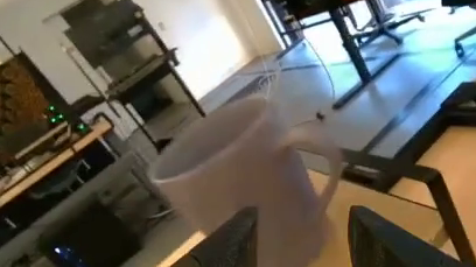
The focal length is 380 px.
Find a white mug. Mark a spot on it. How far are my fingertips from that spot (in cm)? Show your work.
Where the fingertips would meet: at (302, 219), depth ≈ 11.0 cm
White mug: at (229, 168), depth ≈ 19.9 cm
Ahead = object depth − fingertip depth = 19.9 − 11.0 = 8.9 cm
Right of the fingertips ≈ -3.0 cm
Down from the fingertips ≈ -1.1 cm
Distance = √(ahead² + right² + down²) = √(8.9² + (-3.0)² + (-1.1)²) = 9.5 cm
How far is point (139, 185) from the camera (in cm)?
320.5
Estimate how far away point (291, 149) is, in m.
0.214
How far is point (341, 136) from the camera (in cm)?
248.1
